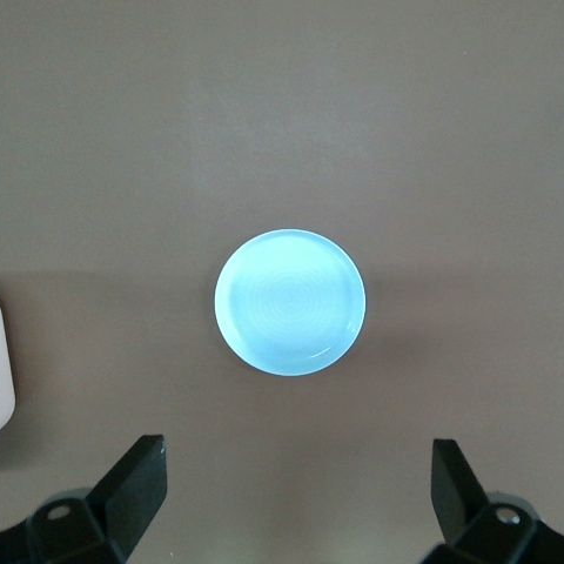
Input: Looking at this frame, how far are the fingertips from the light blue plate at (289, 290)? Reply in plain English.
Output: 414 millimetres from the fingertips.
